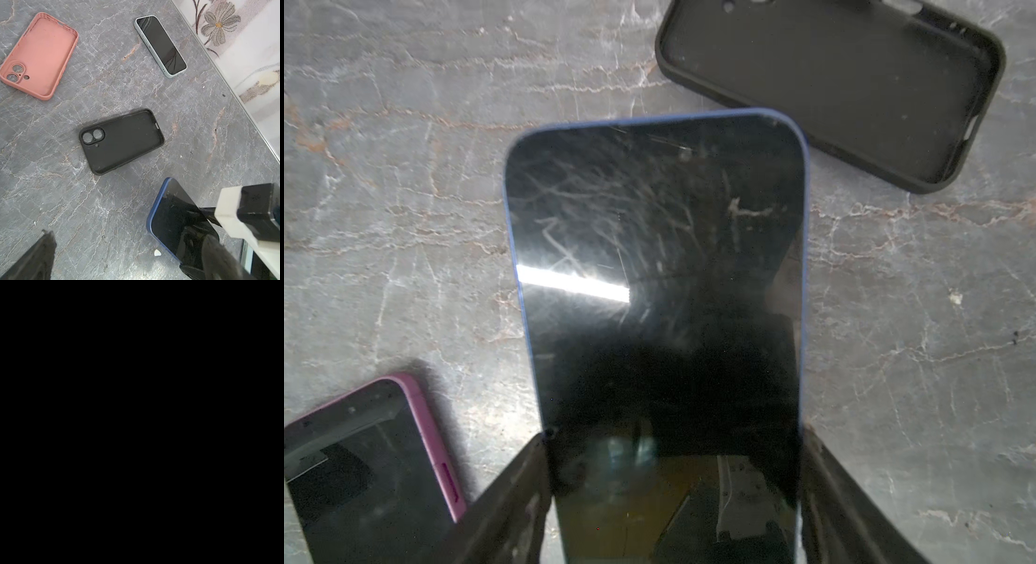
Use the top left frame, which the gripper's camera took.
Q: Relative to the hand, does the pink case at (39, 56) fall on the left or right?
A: left
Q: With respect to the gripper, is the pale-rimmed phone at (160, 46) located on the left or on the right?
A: right
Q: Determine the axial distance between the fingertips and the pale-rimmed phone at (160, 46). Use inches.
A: 15.9
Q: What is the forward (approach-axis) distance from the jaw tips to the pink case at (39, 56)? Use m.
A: 0.260
